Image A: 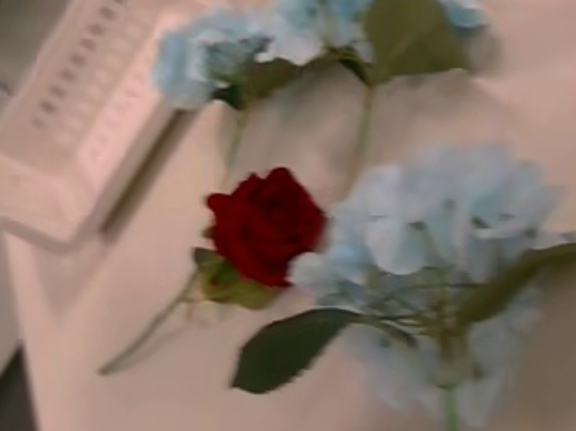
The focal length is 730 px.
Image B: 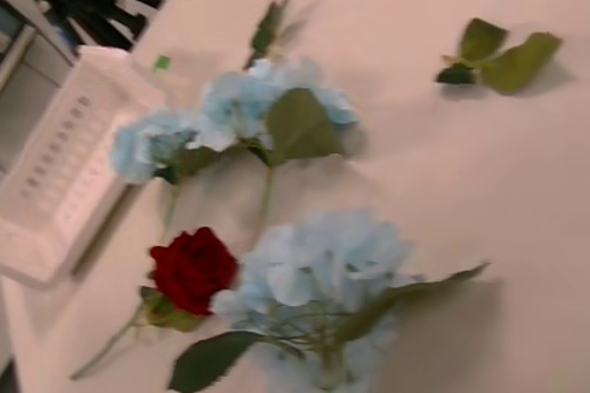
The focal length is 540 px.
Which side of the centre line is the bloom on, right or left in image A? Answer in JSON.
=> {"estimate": "left"}
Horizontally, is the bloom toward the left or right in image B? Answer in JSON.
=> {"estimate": "left"}
